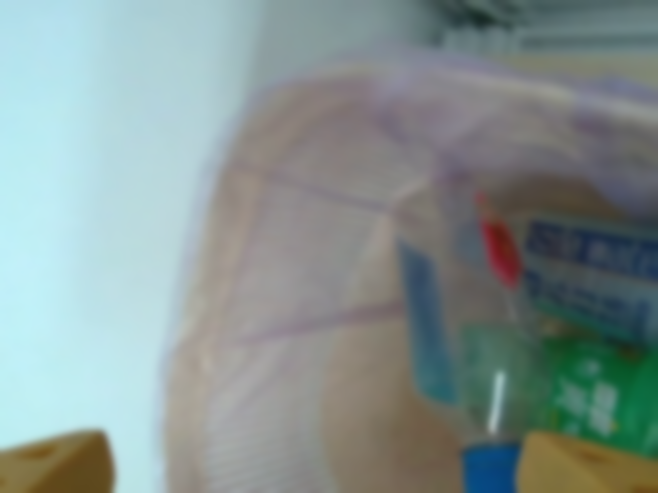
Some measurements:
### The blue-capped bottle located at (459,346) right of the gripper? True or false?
true

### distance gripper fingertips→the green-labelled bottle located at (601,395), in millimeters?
176

